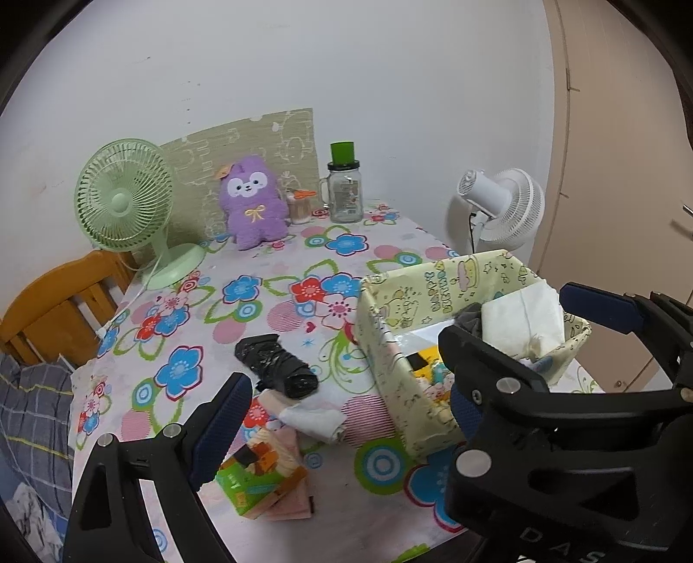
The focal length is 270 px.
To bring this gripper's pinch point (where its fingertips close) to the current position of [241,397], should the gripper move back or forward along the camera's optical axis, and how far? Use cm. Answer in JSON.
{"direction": "back", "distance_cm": 3.0}

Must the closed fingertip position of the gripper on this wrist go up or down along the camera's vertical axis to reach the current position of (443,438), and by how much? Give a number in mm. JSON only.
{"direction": "down", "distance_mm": 62}

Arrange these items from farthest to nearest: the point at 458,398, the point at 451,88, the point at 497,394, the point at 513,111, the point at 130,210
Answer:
the point at 513,111 → the point at 451,88 → the point at 130,210 → the point at 458,398 → the point at 497,394

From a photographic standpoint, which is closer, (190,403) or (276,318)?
(190,403)

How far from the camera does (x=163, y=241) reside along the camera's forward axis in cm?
47.6

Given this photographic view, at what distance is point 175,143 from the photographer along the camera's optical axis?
0.446 m

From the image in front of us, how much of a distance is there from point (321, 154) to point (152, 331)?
0.561 m

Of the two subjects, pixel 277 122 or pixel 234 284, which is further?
pixel 277 122

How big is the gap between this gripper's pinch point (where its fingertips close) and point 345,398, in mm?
148

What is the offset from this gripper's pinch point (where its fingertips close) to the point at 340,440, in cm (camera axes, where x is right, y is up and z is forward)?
(-0.8, -9.4, 9.5)

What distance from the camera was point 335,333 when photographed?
337 millimetres

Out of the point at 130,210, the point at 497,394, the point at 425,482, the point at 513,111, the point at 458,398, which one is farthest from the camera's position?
the point at 513,111

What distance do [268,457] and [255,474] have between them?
0.019 metres

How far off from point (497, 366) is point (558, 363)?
15.7 centimetres

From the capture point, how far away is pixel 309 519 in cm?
16.9

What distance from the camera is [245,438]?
23.2 cm

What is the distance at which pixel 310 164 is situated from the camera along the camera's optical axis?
0.615 m

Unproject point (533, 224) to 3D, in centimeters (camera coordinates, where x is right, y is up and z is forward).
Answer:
(52.1, 22.0, 59.9)

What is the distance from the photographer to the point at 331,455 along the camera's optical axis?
0.217m

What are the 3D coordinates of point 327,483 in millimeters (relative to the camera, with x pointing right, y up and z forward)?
(-20, -159, 196)

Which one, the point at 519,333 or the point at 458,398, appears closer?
the point at 458,398

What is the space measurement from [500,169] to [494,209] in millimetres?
303

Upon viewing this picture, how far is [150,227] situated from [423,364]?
496mm

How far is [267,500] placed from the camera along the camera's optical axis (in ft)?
0.535

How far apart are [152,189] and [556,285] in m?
1.515

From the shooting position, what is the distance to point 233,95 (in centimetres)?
43.7

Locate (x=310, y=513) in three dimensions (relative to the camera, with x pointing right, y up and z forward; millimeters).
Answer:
(-33, -178, 172)
